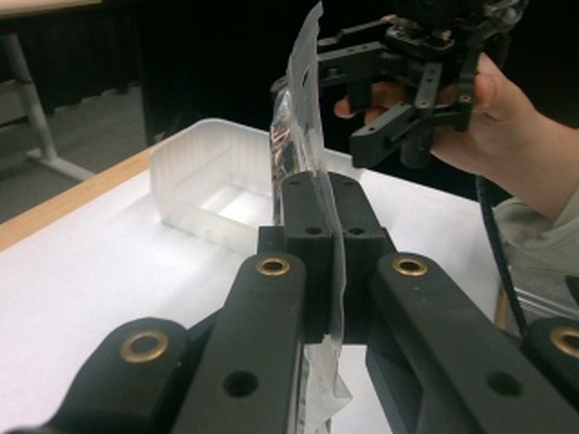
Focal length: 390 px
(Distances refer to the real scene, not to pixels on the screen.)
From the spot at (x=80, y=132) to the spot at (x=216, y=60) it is 1.170 meters.
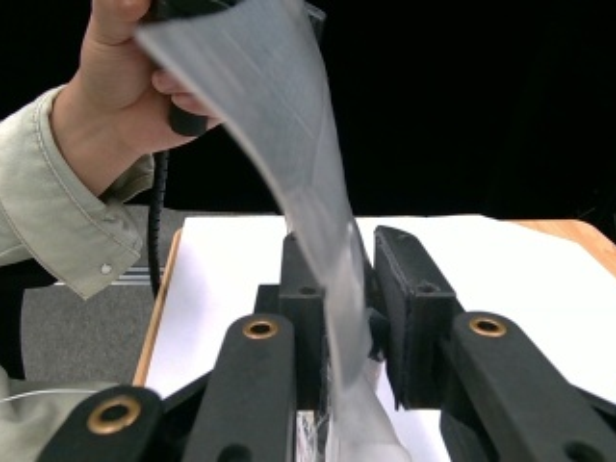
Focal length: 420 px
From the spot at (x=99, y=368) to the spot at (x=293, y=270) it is 1.230 meters.
